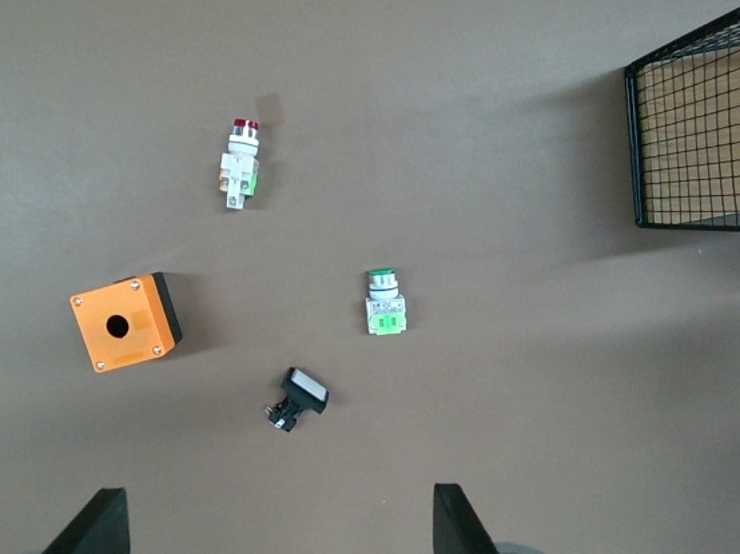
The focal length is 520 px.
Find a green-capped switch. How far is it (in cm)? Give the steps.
Pixel: (384, 301)
Edges: (383, 268), (387, 334)
Apparent span = sqrt((387 - 383)**2 + (334 - 268)**2) = 66 px
True span ~ 6.5 cm
Depth = focal length * true span / apparent span = 520 * 6.5 / 66 = 51.2 cm
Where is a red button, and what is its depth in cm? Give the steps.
Pixel: (241, 162)
Edges: (239, 119), (239, 210)
Apparent span = 210 - 119 = 91 px
True span ~ 8.5 cm
Depth = focal length * true span / apparent span = 520 * 8.5 / 91 = 48.6 cm
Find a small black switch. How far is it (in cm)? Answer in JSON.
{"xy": [297, 398], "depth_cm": 51.8}
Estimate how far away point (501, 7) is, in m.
0.487
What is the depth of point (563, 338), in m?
0.540
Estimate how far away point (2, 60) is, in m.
0.505
